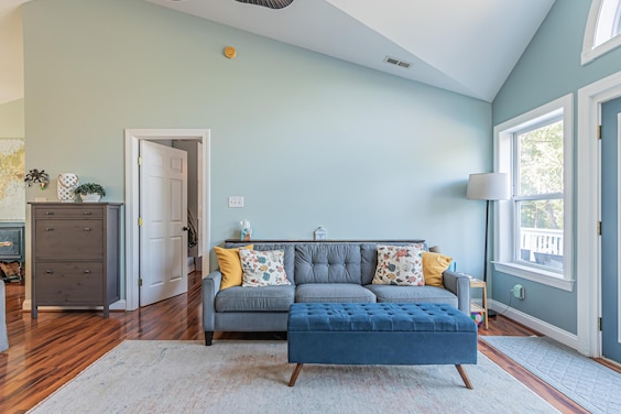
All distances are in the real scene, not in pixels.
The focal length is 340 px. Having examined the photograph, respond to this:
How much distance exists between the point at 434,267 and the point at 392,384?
1398 millimetres

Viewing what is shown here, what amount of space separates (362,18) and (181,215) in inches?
129

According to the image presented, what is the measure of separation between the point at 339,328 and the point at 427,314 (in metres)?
0.64

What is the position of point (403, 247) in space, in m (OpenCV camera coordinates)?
(0.93, 0.41, 3.49)

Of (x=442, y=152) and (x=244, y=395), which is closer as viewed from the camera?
(x=244, y=395)

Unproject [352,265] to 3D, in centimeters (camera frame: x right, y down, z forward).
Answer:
(43, 61, 351)

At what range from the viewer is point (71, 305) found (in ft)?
11.7

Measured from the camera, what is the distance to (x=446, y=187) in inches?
160

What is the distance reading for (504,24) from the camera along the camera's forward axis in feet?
10.9

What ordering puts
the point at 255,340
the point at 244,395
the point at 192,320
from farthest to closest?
the point at 192,320
the point at 255,340
the point at 244,395

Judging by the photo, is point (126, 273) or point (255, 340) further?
point (126, 273)

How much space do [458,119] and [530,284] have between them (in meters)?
1.95

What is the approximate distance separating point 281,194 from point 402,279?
162 cm

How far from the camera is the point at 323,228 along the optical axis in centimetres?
396

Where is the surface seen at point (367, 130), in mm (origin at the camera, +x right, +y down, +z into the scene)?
(651, -883, 4034)

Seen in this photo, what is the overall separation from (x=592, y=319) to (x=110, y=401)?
11.4 ft

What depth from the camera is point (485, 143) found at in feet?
13.5

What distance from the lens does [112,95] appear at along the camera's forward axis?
3.89 m

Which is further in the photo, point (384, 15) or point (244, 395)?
point (384, 15)

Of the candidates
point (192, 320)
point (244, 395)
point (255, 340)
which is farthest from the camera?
point (192, 320)

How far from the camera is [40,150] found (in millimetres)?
3828

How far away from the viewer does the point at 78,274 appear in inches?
141

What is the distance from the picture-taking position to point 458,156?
4.10 metres
